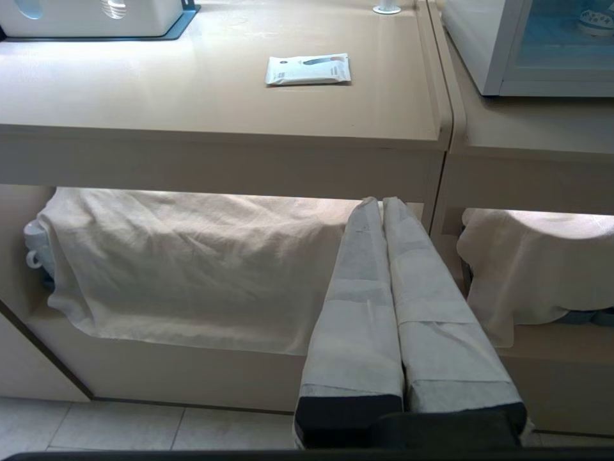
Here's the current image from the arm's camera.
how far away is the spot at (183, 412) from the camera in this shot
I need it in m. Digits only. 1.188
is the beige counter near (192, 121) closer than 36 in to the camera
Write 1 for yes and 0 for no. 1
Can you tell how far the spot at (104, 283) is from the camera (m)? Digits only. 0.931
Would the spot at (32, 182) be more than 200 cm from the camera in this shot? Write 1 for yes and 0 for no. 0
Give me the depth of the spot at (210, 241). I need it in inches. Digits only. 33.6
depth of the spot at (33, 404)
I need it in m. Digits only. 1.245
